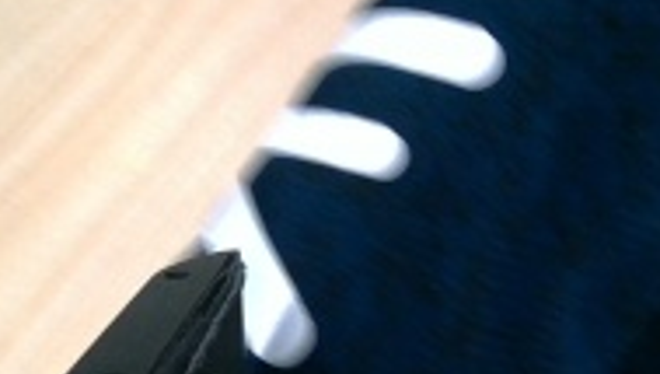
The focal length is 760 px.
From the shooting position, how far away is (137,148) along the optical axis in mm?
187

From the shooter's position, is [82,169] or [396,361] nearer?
[396,361]

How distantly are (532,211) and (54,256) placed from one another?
11.4cm

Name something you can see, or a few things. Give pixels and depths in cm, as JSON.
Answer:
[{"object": "garment", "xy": [570, 200], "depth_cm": 10.2}]

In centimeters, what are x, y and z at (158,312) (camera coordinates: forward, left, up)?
(8.1, 1.8, -1.3)

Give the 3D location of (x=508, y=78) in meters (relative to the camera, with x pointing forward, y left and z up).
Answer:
(0.116, -0.027, 0.016)

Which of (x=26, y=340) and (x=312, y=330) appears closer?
(x=312, y=330)

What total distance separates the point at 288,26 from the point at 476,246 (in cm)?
12.0

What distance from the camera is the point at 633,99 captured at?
117 mm

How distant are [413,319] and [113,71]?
0.439ft

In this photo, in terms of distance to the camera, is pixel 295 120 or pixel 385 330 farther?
pixel 295 120

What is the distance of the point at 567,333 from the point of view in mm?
95

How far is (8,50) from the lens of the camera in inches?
8.35

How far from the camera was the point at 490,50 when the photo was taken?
11.7cm

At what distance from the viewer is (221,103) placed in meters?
0.191

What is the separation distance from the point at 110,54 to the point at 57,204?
4.6 centimetres

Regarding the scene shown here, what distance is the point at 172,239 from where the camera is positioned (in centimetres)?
17.0

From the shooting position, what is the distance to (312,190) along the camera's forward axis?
0.377 feet
